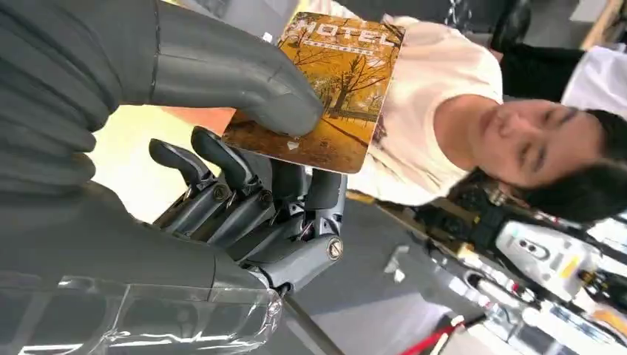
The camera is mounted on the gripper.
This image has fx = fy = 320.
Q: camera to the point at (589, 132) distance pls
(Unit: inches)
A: roughly 17.2 inches
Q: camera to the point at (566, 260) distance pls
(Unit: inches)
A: roughly 58.5 inches
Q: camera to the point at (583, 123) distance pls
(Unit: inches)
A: roughly 17.4 inches
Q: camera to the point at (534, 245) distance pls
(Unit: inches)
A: roughly 61.4 inches
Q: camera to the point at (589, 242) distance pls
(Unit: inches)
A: roughly 58.7 inches
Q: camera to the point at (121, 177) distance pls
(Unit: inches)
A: roughly 19.6 inches
